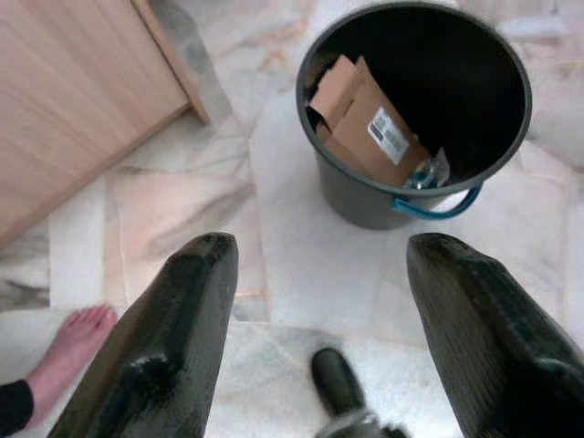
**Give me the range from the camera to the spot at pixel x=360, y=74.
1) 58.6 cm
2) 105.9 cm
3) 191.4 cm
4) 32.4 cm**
1

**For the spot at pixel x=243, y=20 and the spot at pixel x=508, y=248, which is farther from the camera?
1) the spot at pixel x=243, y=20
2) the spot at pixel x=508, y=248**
1

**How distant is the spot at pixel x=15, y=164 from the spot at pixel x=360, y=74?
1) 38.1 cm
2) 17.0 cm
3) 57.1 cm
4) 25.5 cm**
3

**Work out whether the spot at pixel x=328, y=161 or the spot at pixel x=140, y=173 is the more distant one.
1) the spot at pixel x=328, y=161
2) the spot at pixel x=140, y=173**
2

